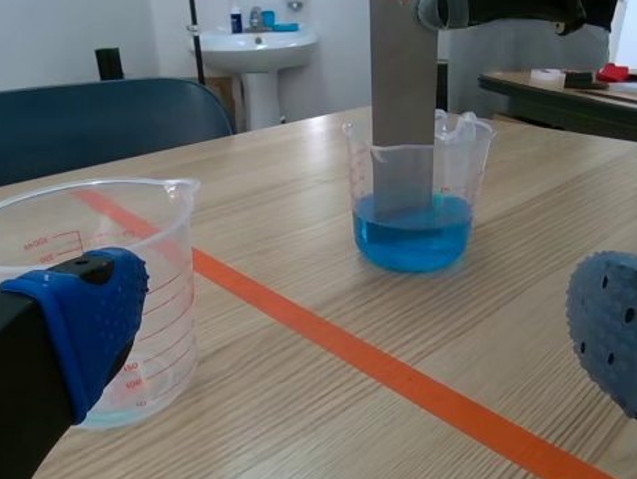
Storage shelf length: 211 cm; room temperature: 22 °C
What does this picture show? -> A robot gripper's view of a wooden table with two clear plastic measuring beakers, one of them holding blue liquid with a flat grey piece lowered into it.
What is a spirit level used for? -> A spirit level is used to check whether a surface is perfectly horizontal or vertical.
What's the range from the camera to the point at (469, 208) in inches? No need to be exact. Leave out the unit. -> 14
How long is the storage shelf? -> The storage shelf is 211 cm long.
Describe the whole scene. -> Two clear measuring beakers stand on a light wood-grain table with an orange strip running diagonally across it. The farther beaker holds blue liquid and has a flat grey piece reaching into it, while gripper fingers show at the left and right edges. Behind the table are a dark blue chair back, a white pedestal sink and another table with a few items on it.
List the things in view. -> There are two clear beakers, blue liquid, a flat grey piece, gripper fingers, a wooden table with an orange strip, a dark blue chair, a white sink and a second table.
